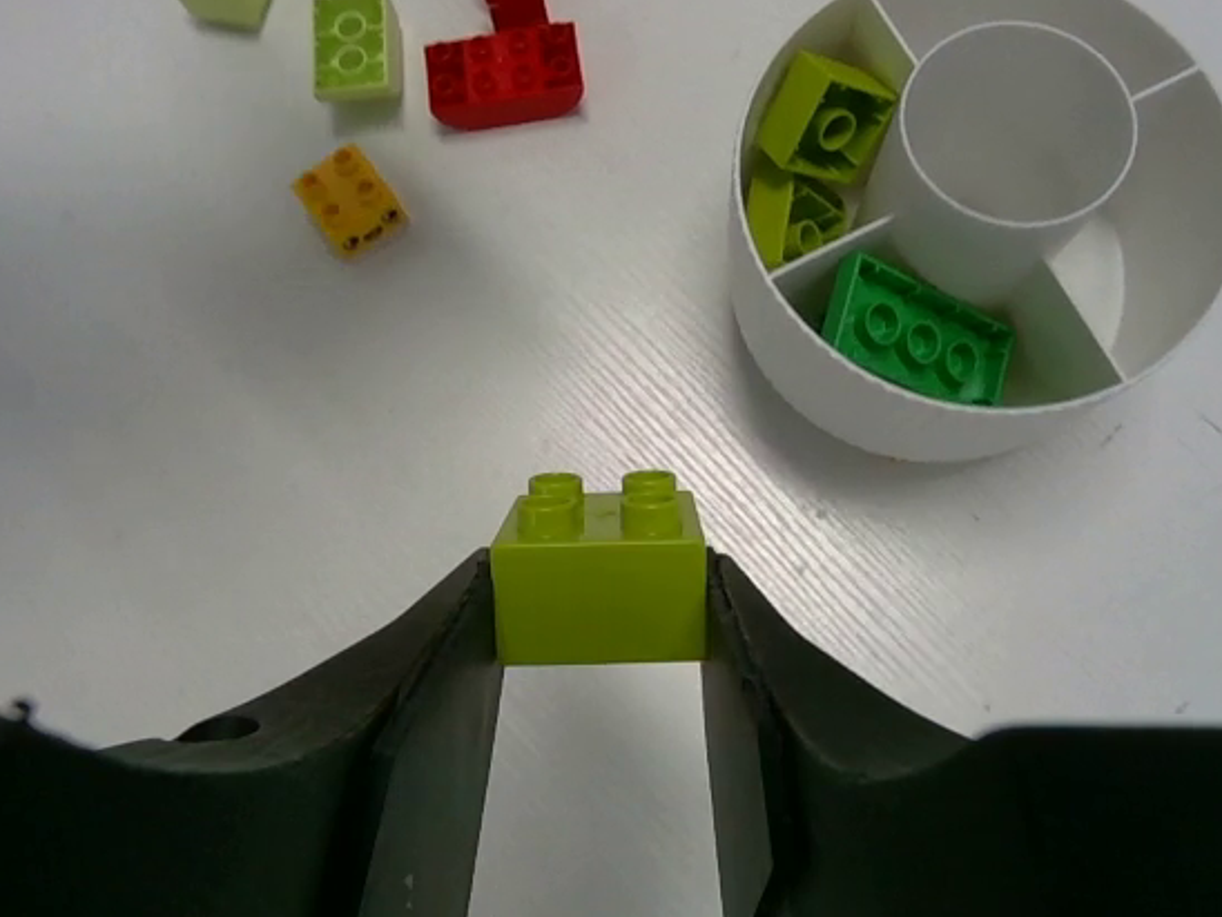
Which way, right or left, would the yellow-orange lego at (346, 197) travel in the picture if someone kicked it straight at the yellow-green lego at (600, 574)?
right
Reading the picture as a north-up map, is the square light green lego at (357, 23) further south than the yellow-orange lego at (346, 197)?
no
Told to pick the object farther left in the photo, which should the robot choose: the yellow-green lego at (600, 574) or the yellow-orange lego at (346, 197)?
the yellow-orange lego
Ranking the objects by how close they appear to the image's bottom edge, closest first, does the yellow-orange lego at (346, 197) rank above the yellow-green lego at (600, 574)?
no
